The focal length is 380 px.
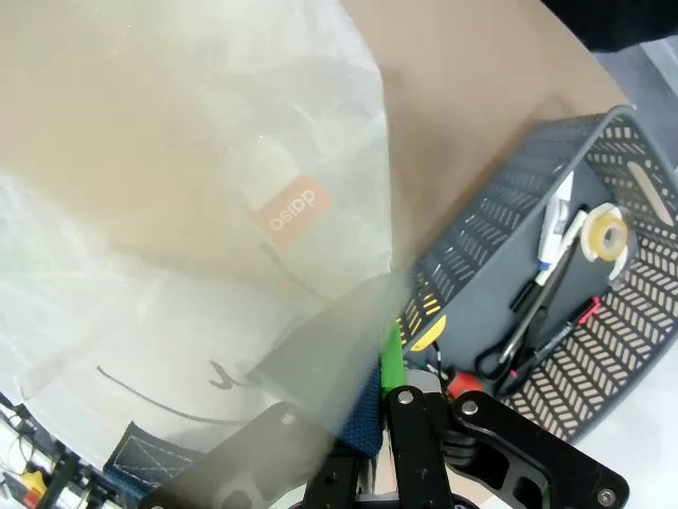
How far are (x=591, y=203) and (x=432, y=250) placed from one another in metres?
0.19

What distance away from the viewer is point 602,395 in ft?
1.03

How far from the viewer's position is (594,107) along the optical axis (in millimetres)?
313

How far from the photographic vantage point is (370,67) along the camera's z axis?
0.31 meters

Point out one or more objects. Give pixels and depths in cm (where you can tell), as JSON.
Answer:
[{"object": "bag", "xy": [160, 308]}, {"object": "tape roll", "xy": [606, 237], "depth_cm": 35.1}]

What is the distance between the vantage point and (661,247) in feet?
1.08

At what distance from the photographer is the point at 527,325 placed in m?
0.37

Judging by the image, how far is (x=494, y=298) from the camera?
1.201 feet

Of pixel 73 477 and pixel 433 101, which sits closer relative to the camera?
pixel 433 101

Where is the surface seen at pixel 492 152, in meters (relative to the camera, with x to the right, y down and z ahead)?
(0.136, -0.102, 0.329)

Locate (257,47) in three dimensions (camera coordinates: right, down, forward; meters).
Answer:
(-0.078, -0.193, 0.302)

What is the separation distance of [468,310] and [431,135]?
0.17 metres

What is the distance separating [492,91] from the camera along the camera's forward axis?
0.31 m

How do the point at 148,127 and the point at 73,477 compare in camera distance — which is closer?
the point at 148,127

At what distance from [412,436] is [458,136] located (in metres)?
0.30

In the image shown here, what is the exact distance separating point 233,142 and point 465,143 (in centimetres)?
20.9

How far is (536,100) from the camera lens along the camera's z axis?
1.028ft
